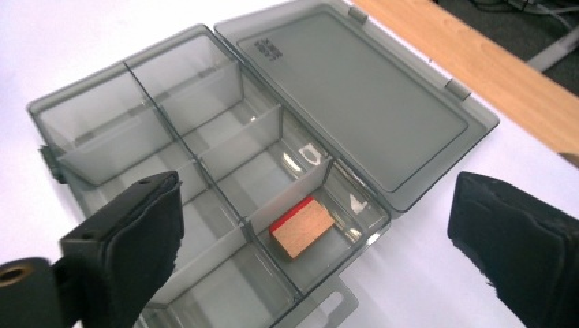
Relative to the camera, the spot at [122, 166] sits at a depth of twenty-one centimetres.
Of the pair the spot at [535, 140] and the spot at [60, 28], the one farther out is the spot at [60, 28].
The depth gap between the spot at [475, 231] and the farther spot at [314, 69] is seventeen centimetres.
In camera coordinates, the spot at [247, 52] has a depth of twenty-four centimetres.
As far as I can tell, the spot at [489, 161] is twenty-three centimetres from the camera.
